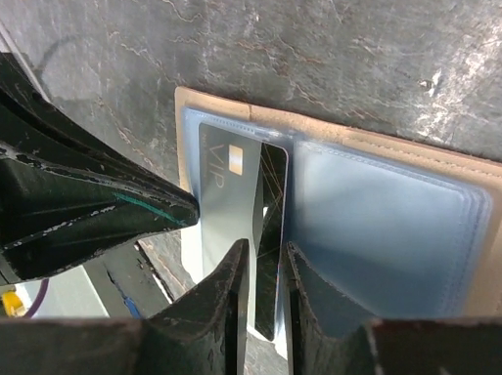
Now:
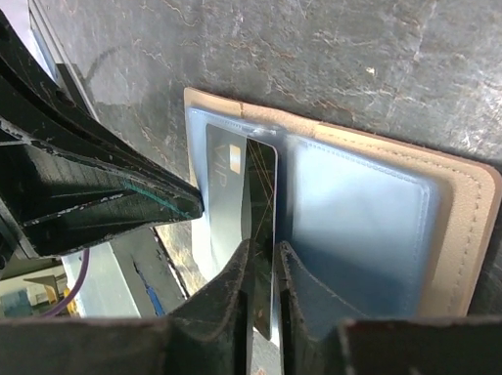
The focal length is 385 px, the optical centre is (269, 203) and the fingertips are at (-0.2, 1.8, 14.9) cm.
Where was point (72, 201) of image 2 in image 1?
[59, 217]
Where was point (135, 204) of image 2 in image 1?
[127, 215]
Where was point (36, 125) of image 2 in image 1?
[19, 136]
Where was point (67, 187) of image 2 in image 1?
[50, 201]
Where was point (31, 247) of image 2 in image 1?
[12, 271]
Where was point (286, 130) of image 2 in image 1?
[304, 134]
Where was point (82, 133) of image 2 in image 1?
[68, 141]
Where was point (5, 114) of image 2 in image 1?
out of view
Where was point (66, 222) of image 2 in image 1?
[49, 239]
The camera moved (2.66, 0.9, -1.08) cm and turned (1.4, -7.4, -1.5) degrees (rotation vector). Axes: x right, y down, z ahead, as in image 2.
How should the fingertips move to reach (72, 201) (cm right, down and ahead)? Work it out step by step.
In image 1: (59, 217)
Lens distortion: small
With the camera's turn undone = (59, 217) rotated by (-1.4, 7.4, 1.5) degrees = (119, 221)
Shift in x = 119 - 72 = 47 px
Pixels from centre = 119 - 269 = -150 px
Depth = (focal length * move right - pixels from centre * move ahead) / shift = (385 * 2.66 - (-150) * (-1.08)) / 47 = (1024.1 - 162) / 47 = 862.1 / 47 = 18.3 cm
Right of the camera = (x - centre x) * depth / focal length = (72 - 269) * 18.3 / 385 = -9.4 cm
Down from the camera = (y - centre y) * depth / focal length = (201 - 203) * 18.3 / 385 = -0.1 cm
From the fingertips = (right, down, depth) - fingertips = (-9.4, -0.1, 18.3) - (-0.2, 1.8, 14.9) = (-9.2, -1.9, 3.4) cm
Between the fingers? no
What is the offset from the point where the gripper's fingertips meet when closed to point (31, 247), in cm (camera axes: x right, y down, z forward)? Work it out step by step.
In image 1: (12, 271)
Lens distortion: small
With the camera's turn undone = (12, 271) rotated by (-1.4, 7.4, 1.5) degrees = (76, 270)
Shift in x = 76 - 31 = 45 px
Pixels from centre = 76 - 269 = -193 px
Depth = (focal length * move right - pixels from centre * move ahead) / shift = (385 * 2.66 - (-193) * (-1.08)) / 45 = (1024.1 - 208.44) / 45 = 815.66 / 45 = 18.1 cm
Right of the camera: about -11.4 cm
Down from the camera: about 2.1 cm
From the fingertips = (right, down, depth) - fingertips = (-11.4, 2.1, 18.1) - (-0.2, 1.8, 14.9) = (-11.2, 0.3, 3.2) cm
Between the fingers? no
